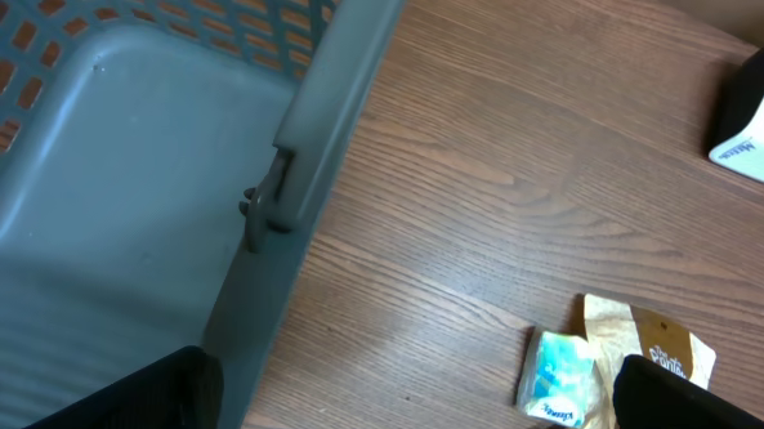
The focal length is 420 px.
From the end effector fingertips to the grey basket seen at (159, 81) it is 37 centimeters.
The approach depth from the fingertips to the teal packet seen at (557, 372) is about 19 centimeters.
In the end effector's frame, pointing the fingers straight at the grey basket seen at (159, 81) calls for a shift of 21 centimeters left and 3 centimeters up.
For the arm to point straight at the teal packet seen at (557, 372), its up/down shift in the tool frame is 19 centimeters down.
